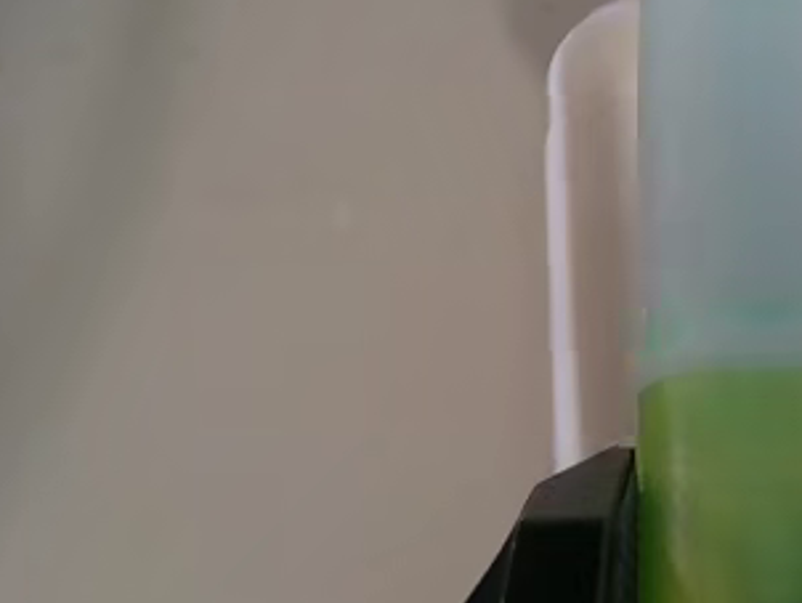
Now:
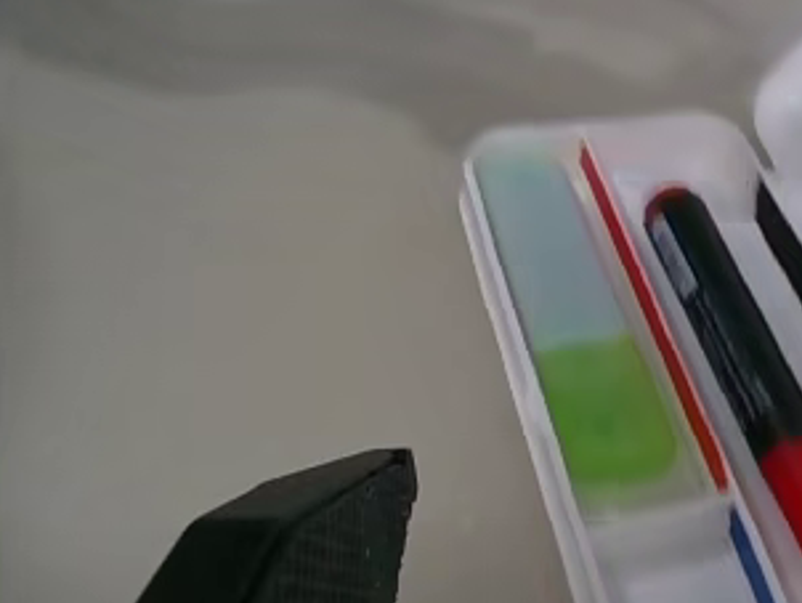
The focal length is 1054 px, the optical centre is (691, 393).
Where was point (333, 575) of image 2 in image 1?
on the gripper
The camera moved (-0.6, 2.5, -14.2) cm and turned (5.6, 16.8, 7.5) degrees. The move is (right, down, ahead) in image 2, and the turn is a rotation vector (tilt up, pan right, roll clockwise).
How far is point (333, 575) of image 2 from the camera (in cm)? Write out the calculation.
Same point in image 1: it moves with the camera, so can't triangulate
Estimated depth ≈ 8.1 cm
